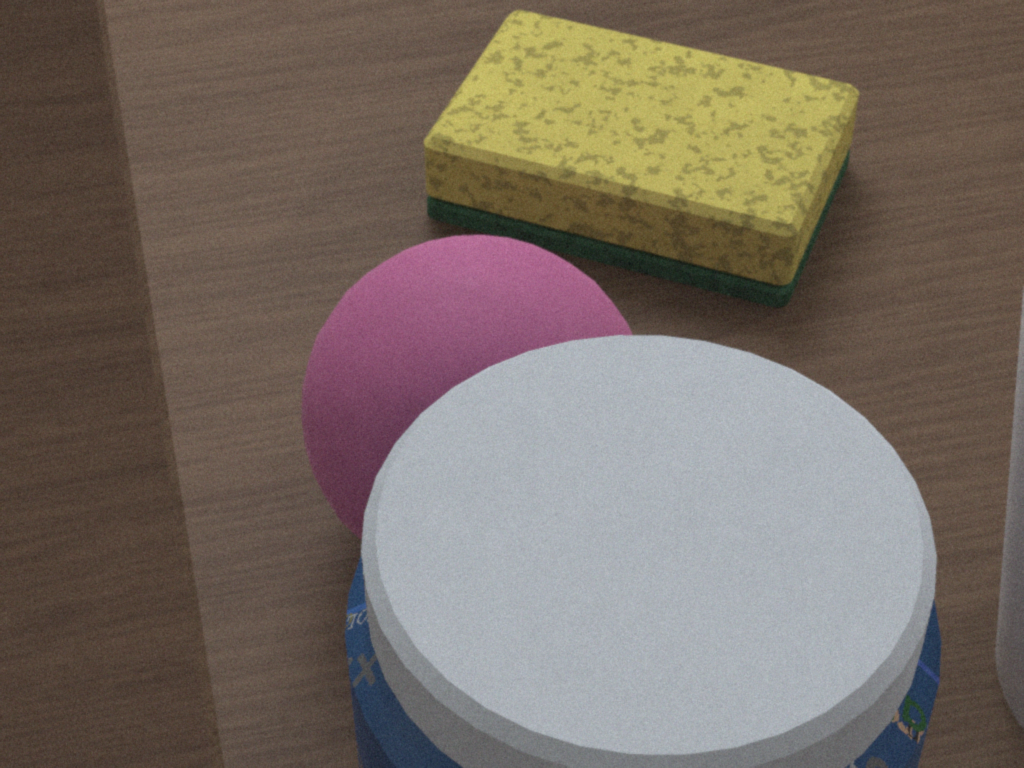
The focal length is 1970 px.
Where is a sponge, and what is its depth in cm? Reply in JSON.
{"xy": [643, 156], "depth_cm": 44.6}
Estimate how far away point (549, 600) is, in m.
0.253
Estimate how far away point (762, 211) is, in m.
0.432
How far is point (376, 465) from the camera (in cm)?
35.1
